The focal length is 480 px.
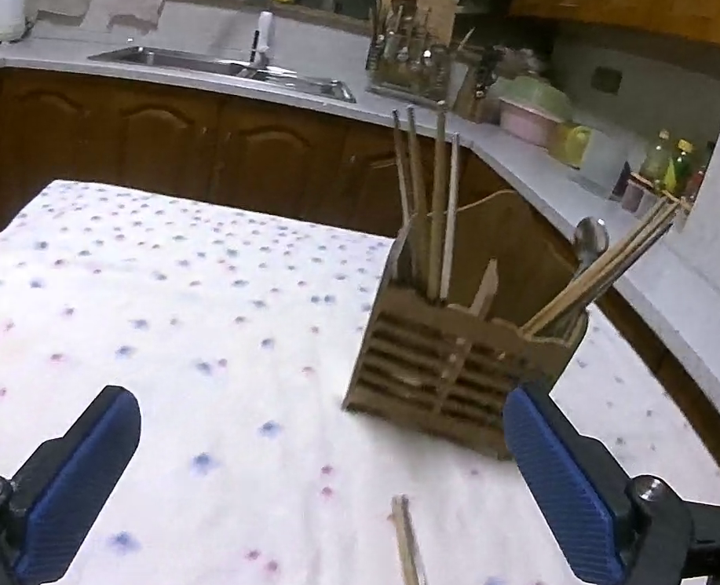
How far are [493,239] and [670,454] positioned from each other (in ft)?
1.01

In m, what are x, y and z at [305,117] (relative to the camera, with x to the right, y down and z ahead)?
(-0.142, -0.470, 1.239)

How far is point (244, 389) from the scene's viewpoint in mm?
358

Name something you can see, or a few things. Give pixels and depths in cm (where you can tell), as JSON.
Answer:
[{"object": "sink", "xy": [224, 65]}, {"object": "white counter", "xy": [530, 179], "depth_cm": 105.9}, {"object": "dotted white tablecloth", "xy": [153, 336], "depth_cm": 37.4}, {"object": "metal spoon", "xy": [590, 242], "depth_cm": 33.1}, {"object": "wooden slatted utensil holder", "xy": [451, 367], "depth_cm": 33.5}]

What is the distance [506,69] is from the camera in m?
1.71

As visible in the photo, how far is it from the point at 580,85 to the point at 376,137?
0.97 metres

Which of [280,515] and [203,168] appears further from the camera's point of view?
[203,168]

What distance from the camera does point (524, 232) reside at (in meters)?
0.34

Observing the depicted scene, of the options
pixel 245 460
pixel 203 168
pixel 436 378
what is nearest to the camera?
pixel 245 460

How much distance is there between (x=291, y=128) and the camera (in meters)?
1.25

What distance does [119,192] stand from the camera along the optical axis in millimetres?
569

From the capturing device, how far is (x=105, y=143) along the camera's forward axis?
1193mm

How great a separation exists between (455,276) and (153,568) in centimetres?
28.6

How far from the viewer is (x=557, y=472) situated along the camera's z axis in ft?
0.29

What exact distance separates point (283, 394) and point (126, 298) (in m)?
0.17

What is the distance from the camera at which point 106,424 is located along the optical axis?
0.286 ft

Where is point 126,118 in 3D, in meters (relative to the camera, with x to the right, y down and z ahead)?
(-0.641, -0.475, 1.166)

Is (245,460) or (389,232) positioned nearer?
(245,460)
